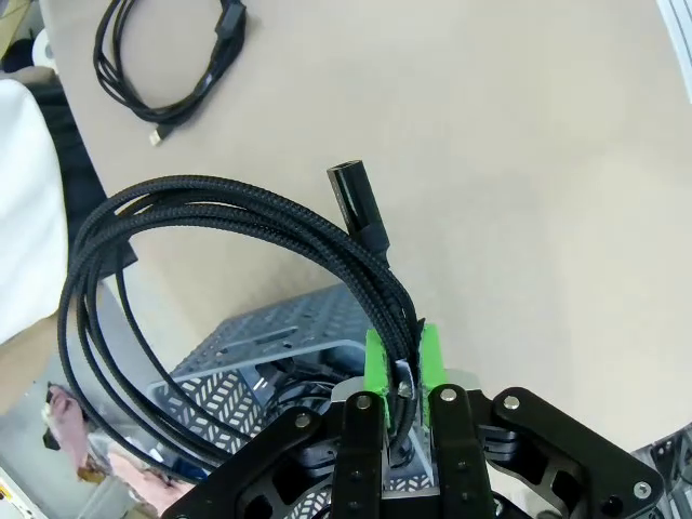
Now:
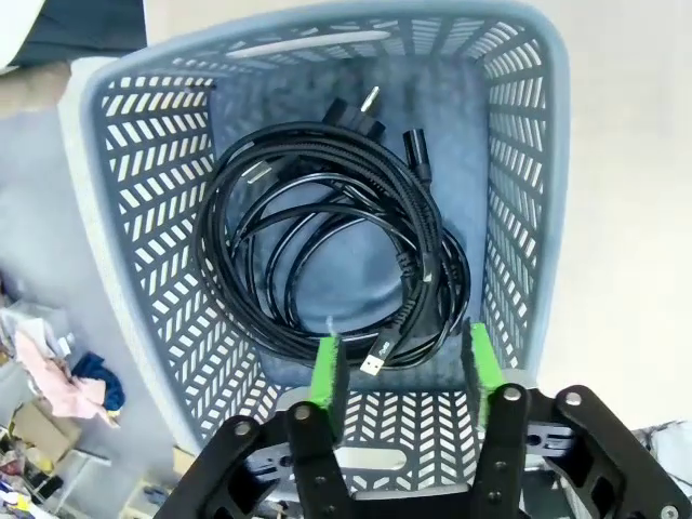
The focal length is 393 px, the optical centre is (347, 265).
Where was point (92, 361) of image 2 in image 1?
[184, 463]
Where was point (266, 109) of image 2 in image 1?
hidden
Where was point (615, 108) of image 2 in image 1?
[494, 270]
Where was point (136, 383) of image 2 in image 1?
hidden
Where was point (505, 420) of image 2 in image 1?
on the gripper
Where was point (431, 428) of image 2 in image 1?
hidden
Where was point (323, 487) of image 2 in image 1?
on the gripper
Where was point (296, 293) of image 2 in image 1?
hidden
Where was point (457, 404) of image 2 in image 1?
hidden
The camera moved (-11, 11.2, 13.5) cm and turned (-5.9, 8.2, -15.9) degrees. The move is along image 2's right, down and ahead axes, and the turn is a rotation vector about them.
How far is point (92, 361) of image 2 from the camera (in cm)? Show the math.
In image 1: (184, 463)
Lens distortion: too large to triangulate
Depth by eye ≈ 192.7 cm
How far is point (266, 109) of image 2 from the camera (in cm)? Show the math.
In image 1: hidden, so can't triangulate
Depth by eye ≈ 26.2 cm
